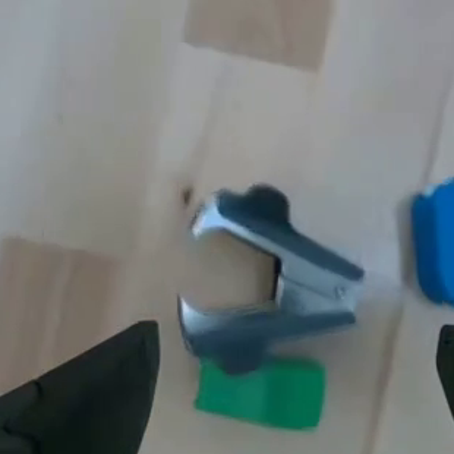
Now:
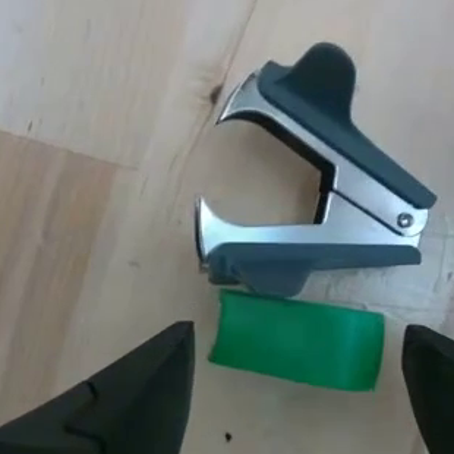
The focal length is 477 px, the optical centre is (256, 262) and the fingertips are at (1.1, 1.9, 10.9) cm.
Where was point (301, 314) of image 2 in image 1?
[262, 377]
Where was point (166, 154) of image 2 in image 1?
[152, 246]
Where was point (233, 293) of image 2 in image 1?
[211, 362]
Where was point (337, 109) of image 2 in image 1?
[278, 220]
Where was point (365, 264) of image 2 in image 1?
[310, 329]
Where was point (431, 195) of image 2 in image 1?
[360, 270]
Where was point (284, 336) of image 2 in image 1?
[251, 390]
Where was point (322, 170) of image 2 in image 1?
[274, 258]
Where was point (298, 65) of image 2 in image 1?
[245, 195]
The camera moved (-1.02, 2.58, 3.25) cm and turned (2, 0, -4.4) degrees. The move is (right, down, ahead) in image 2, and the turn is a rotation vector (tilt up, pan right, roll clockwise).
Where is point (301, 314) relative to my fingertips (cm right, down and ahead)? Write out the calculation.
Match in image 1: (262, 377)
Lens distortion: small
Corrected for the turn = (262, 377) rotated by (-2, 0, 4.4) degrees = (252, 395)
Disparity in y = 395 - 314 = 81 px
Pixels from centre = 395 - 262 = 133 px
Depth = (focal length × move down - pixels from centre × move ahead) / disparity = (477 × 2.58 - 133 × 3.25) / 81 = (1230.66 - 432.25) / 81 = 798.41 / 81 = 9.9 cm
Right of the camera = (x - centre x) × depth / focal length = (301 - 256) × 9.9 / 477 = 0.9 cm
Down from the camera = (y - centre y) × depth / focal length = (314 - 262) × 9.9 / 477 = 1.1 cm
From the fingertips = (right, down, depth) - fingertips = (0.9, 1.1, 9.9) - (1.1, 1.9, 10.9) = (-0.2, -0.8, -1.0) cm
Is that point where the fingertips would close? maybe
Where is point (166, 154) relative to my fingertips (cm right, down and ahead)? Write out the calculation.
Match in image 1: (152, 246)
Lens distortion: small
Corrected for the turn = (152, 246) rotated by (-2, 0, 4.4) degrees = (153, 255)
Disparity in y = 255 - 154 = 101 px
Pixels from centre = 255 - 262 = -7 px
Depth = (focal length × move down - pixels from centre × move ahead) / disparity = (477 × 2.58 - (-7) × 3.25) / 101 = (1230.66 - (-22.75)) / 101 = 1253.41 / 101 = 12.4 cm
Right of the camera = (x - centre x) × depth / focal length = (166 - 256) × 12.4 / 477 = -2.3 cm
Down from the camera = (y - centre y) × depth / focal length = (154 - 262) × 12.4 / 477 = -2.8 cm
From the fingertips = (right, down, depth) - fingertips = (-2.3, -2.8, 12.4) - (1.1, 1.9, 10.9) = (-3.4, -4.7, 1.5) cm
Is that point where the fingertips would close? no
